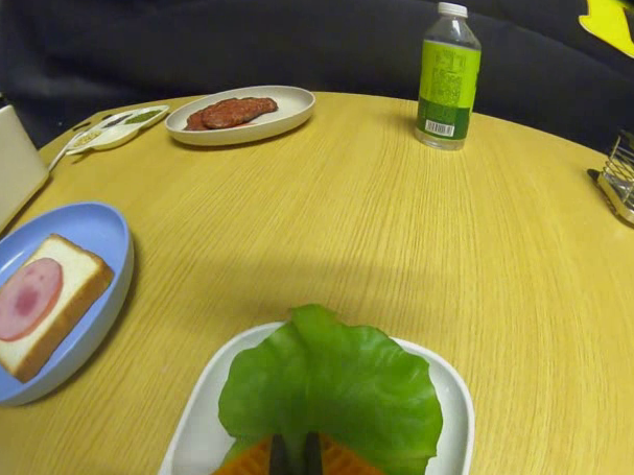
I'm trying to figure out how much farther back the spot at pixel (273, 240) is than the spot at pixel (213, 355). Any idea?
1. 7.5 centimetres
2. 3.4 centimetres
1
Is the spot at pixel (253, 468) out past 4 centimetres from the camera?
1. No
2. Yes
2
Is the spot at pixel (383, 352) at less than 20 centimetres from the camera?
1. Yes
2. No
1
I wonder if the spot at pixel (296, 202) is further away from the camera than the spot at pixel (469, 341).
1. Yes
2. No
1
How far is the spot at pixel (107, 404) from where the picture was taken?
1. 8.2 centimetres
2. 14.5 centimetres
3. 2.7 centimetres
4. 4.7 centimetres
2
